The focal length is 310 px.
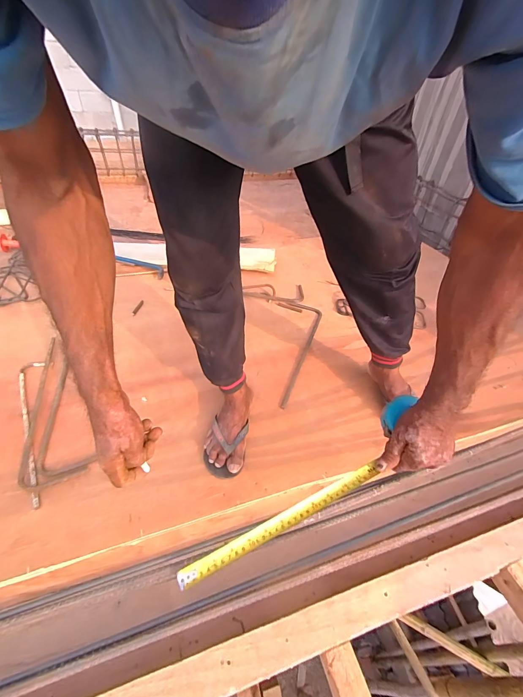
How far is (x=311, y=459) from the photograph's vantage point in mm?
748

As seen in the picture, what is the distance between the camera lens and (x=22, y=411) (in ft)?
2.638

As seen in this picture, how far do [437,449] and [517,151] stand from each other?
1.243 feet

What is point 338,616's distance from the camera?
1.867 ft

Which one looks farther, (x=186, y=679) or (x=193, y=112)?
(x=186, y=679)

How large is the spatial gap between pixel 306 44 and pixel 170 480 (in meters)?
0.757

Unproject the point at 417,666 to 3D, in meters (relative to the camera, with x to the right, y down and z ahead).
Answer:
(0.898, 1.832, 1.782)

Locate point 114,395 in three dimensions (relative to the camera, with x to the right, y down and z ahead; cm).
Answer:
(-18.3, 5.8, 38.5)

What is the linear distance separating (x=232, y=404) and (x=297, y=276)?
0.782m

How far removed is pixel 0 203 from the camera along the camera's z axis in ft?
7.003

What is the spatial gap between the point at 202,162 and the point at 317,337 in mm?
717

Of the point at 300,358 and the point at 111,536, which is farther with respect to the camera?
the point at 300,358

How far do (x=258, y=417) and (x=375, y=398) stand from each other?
1.126ft

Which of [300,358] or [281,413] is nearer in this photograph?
[281,413]

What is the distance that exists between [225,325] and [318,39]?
48.1 cm

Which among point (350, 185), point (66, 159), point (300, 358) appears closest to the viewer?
point (66, 159)

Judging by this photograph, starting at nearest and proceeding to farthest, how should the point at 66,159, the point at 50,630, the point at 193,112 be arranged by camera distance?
the point at 193,112
the point at 66,159
the point at 50,630

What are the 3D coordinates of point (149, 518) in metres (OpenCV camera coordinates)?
(-0.236, 0.356, 0.651)

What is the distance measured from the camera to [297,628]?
0.552m

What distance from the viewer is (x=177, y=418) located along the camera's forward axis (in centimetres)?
83.3

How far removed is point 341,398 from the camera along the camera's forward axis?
0.896 m

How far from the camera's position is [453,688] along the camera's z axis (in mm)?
1562

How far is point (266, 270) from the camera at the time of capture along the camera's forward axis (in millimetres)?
1337
